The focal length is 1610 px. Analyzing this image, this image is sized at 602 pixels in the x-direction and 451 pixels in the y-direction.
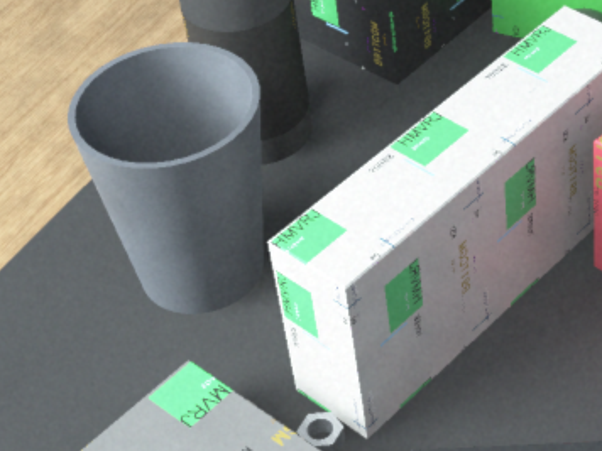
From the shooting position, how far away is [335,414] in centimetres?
65.2

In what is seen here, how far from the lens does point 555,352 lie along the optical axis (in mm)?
663

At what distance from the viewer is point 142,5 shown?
2.369 meters

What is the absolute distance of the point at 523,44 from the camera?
0.668m

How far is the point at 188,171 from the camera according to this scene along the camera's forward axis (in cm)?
63.2

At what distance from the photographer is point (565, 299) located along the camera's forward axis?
26.87 inches

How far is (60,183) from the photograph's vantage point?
2114mm

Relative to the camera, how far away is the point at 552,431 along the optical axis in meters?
0.635
